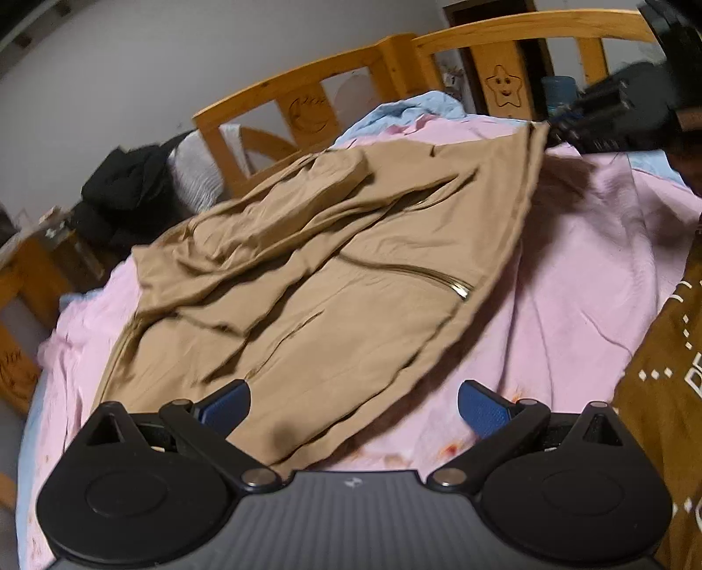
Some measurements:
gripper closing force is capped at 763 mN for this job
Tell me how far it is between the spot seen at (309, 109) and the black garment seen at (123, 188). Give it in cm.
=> approx. 58.6 centimeters
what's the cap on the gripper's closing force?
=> 763 mN
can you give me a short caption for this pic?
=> a gripper holds up one edge of a tan garment spread over a bed with wooden rails.
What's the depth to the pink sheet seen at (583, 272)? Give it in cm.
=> approx. 19.6 centimeters
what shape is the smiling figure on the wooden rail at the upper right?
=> it's a five-pointed star with rounded points.
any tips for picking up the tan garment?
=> pinch it by a fabric edge and lift slowly, keeping the zipper from snagging on the bedding.
